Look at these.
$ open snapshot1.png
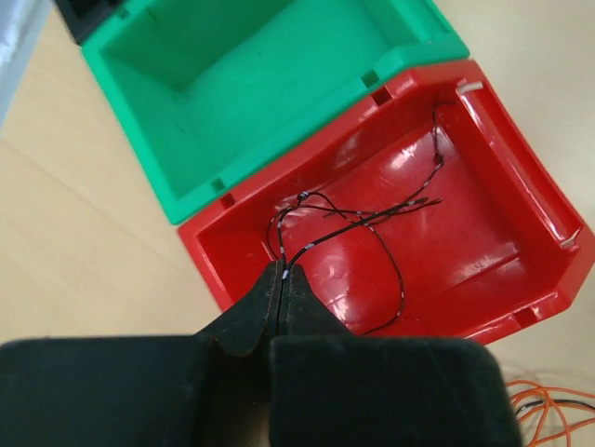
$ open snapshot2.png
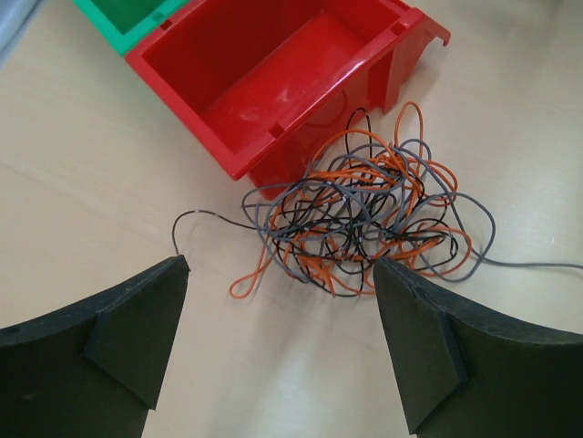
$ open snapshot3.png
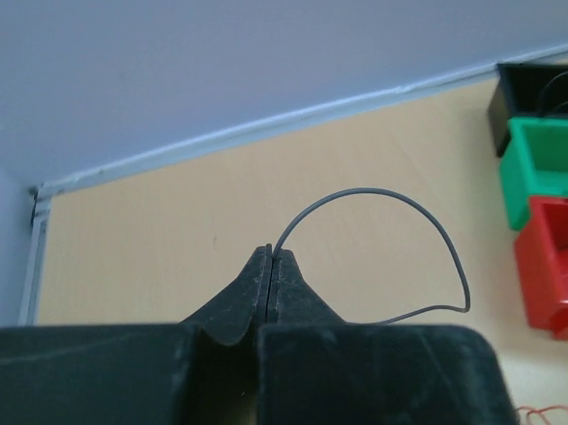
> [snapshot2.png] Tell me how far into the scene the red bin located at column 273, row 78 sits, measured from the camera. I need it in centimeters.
29.3 cm.
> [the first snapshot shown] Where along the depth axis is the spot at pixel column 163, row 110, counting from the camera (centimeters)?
23.6 cm.
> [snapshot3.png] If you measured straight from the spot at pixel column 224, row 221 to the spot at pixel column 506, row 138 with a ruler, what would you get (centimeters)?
38.1 cm.
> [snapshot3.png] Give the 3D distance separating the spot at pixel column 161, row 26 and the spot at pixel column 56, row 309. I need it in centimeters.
36.1 cm.
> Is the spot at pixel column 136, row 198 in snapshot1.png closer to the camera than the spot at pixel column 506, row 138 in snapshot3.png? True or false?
True.
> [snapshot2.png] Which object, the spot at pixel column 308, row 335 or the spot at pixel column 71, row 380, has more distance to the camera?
The spot at pixel column 308, row 335.
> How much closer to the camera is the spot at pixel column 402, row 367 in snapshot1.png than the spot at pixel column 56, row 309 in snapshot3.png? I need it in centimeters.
40.9 cm.
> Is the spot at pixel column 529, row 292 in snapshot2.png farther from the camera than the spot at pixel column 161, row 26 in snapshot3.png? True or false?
False.
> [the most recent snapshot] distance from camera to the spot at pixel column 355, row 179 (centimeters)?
51.6 cm.
